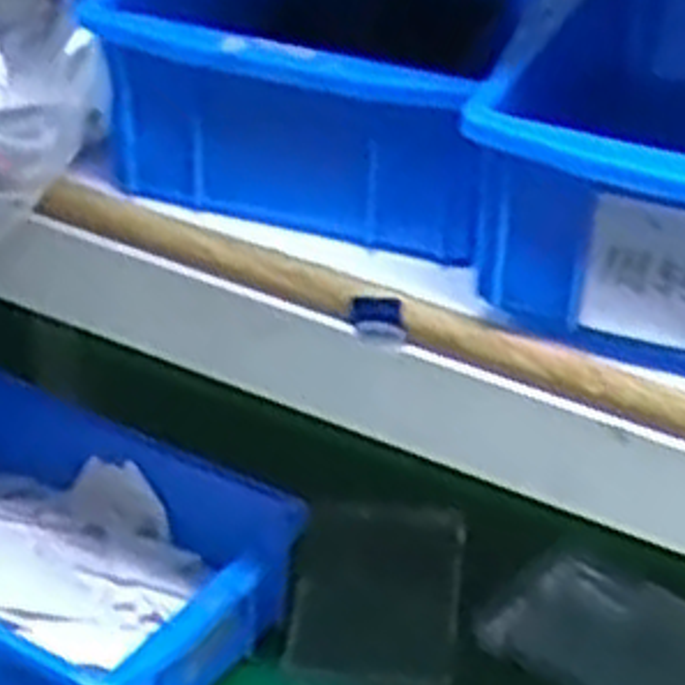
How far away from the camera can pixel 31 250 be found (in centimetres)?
49.6

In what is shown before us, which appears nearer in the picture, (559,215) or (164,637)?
(559,215)

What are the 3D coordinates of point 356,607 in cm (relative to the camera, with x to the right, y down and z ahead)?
(0.6, 11.6, 66.8)

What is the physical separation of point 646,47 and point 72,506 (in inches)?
12.35

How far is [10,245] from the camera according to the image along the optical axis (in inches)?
19.53

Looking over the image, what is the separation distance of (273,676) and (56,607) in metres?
0.093

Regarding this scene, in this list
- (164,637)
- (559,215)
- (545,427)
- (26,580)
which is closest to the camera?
(559,215)

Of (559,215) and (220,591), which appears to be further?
(220,591)

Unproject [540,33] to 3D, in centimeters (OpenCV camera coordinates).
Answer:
(5.8, -8.9, 44.8)

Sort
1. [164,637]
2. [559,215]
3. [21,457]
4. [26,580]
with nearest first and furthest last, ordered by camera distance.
[559,215] → [164,637] → [26,580] → [21,457]

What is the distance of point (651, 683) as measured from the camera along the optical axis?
63.0 centimetres

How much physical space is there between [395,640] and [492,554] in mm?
73

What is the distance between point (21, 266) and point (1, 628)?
160 mm

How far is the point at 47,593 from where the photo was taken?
2.081 feet

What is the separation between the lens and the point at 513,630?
0.652 metres

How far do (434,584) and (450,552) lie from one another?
0.026 m

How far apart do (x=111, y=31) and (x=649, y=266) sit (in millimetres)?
174

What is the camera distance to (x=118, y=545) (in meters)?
0.666

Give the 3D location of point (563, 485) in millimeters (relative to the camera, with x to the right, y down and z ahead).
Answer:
(68, 44, 466)

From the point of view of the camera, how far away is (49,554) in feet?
2.130

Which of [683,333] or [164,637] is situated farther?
[164,637]

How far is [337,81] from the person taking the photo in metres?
0.437

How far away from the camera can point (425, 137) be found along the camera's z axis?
0.448 meters
